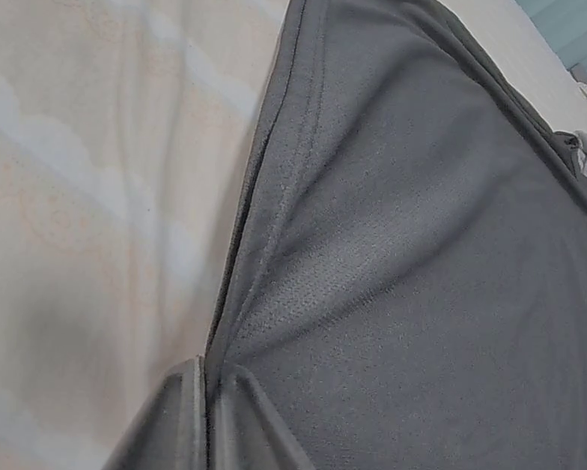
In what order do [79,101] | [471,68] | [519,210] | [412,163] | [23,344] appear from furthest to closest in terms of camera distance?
[471,68] → [519,210] → [412,163] → [79,101] → [23,344]

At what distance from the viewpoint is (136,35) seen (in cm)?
13.4

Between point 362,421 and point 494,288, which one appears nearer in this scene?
point 362,421

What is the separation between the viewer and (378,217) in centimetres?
17.9

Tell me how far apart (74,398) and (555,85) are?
1.075 meters

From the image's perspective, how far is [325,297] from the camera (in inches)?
5.83

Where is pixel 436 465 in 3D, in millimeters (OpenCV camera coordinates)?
(67, 104, 166)

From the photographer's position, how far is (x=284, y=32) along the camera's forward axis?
0.192 metres

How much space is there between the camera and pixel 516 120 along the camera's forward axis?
371 millimetres

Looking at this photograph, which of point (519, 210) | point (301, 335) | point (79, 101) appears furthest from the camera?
point (519, 210)

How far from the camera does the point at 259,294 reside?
130 mm

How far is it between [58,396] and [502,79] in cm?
44.5

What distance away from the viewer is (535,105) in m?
0.541

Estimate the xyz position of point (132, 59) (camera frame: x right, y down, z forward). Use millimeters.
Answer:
(-61, -67, 131)

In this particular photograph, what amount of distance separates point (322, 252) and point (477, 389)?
0.394 ft

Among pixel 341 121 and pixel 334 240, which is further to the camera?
pixel 341 121

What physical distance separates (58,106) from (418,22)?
0.995 ft

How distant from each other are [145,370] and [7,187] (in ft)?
0.226

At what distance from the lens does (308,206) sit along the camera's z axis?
157 millimetres

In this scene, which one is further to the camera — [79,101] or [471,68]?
[471,68]

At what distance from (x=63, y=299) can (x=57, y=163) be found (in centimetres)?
4.2

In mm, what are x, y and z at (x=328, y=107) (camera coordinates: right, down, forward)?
(18, -60, 182)

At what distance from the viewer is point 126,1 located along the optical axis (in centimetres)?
13.5
